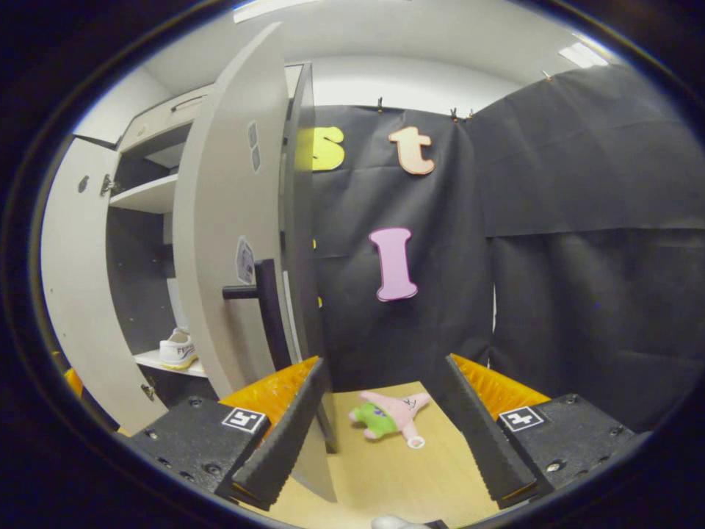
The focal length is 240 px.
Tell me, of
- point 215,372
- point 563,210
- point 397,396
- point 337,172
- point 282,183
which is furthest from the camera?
point 337,172

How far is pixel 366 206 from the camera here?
944 mm

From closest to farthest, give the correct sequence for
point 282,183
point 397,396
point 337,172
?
point 282,183 → point 397,396 → point 337,172

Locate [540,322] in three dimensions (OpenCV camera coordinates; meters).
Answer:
(0.708, 0.250, 0.657)

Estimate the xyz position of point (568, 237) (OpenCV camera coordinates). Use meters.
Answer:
(0.678, -0.106, 0.504)

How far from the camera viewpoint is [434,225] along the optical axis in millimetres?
935

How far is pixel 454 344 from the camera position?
3.131ft

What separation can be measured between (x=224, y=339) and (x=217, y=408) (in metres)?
0.07

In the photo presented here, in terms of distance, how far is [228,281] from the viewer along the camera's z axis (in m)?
0.15

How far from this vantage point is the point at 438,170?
2.998ft

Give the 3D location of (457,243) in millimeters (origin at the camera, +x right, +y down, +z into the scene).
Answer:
(445, -105, 930)

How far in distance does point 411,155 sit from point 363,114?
35.1 centimetres

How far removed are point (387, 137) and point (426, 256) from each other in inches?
25.41

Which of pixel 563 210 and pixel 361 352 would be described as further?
pixel 361 352

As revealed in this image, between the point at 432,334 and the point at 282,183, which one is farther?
the point at 432,334

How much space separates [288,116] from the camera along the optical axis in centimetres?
33.3

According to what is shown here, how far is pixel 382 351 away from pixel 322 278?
444 millimetres

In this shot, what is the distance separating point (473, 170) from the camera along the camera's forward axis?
89.1 centimetres

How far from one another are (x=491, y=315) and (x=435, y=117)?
1.14 metres

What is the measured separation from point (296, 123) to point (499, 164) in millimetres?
823

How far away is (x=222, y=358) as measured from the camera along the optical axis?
11.9 centimetres

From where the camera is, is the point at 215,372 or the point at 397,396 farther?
the point at 397,396

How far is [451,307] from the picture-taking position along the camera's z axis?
94.5 centimetres
